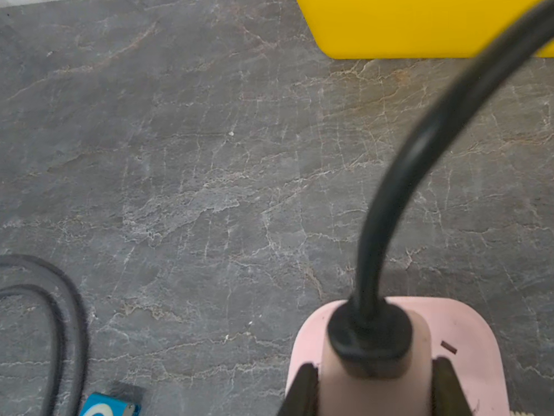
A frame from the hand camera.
the surface at [458, 268] to the surface at [314, 63] dist (mm): 202
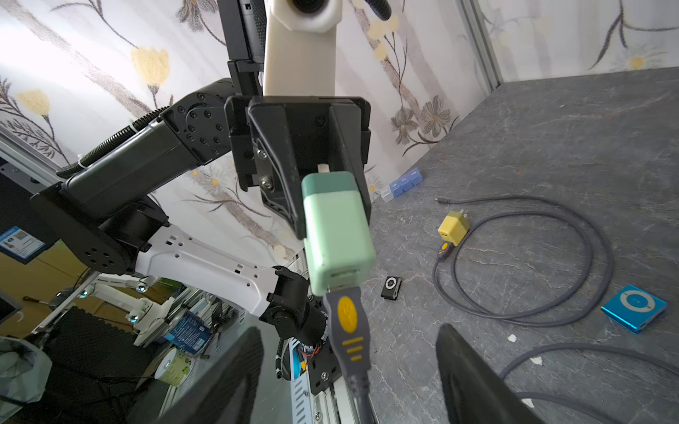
the green charger near [336, 235] to the grey plug near [347, 322] dist (mm): 35
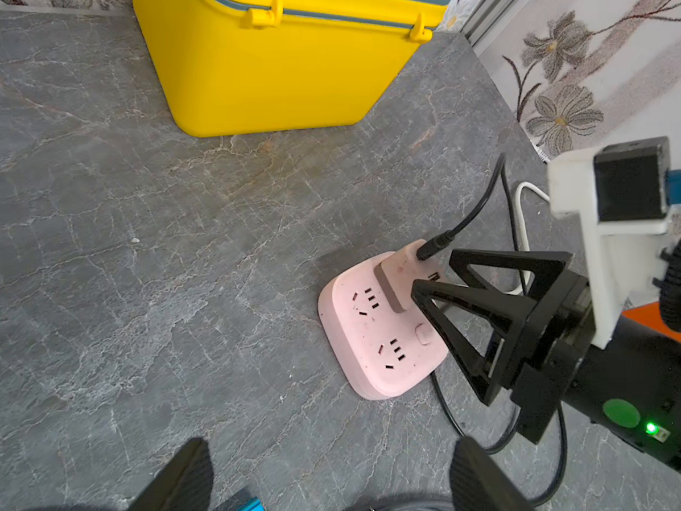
the pink power strip near [363, 352] to the surface at [574, 188] dist (mm): 171
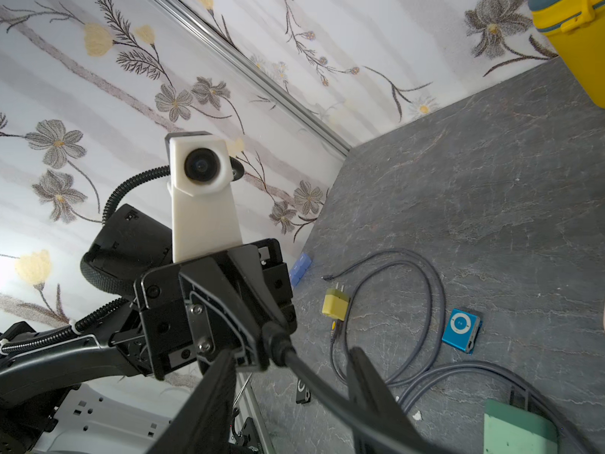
the surface at [393, 94] to the surface at [180, 204] dist (mm): 630
